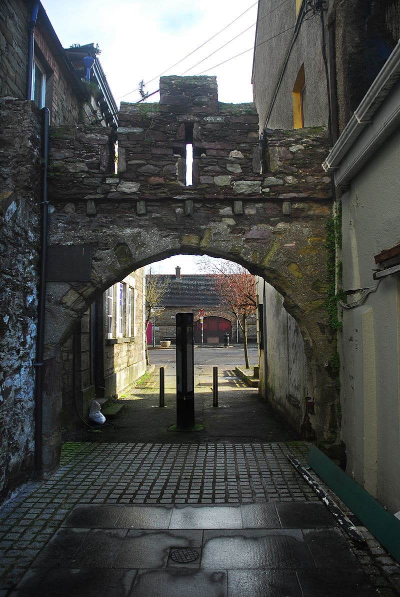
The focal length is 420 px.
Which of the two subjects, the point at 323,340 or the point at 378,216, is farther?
the point at 323,340

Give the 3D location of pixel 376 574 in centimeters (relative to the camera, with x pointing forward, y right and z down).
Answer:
(277, 116, 182)

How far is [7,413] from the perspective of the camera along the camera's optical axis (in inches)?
158

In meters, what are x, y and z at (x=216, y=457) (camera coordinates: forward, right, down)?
(5.20, 0.21, 1.97)

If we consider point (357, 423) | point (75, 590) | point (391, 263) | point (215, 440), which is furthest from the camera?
point (215, 440)

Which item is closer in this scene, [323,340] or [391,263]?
[391,263]

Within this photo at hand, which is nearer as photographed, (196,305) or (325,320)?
(325,320)

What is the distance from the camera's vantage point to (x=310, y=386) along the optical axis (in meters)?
5.62

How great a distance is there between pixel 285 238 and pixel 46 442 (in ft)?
11.6

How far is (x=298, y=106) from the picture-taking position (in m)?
7.25

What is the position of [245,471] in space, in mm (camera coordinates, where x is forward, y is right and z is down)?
(4703, 510, 1929)

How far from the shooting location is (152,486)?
4.32 metres

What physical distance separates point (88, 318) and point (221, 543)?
5.20m

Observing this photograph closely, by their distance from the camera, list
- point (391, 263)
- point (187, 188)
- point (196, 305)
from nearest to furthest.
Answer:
point (391, 263), point (187, 188), point (196, 305)

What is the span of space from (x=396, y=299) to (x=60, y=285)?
11.5 ft

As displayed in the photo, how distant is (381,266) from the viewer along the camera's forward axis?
360cm

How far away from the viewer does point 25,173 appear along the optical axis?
4.50m

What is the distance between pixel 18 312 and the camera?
4.29 m

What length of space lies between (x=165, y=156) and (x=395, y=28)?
9.06 feet

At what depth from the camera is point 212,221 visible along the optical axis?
16.3 ft

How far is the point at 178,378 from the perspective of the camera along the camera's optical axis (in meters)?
6.96

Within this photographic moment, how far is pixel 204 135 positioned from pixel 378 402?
3.55 meters

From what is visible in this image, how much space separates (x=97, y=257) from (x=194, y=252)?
1163mm
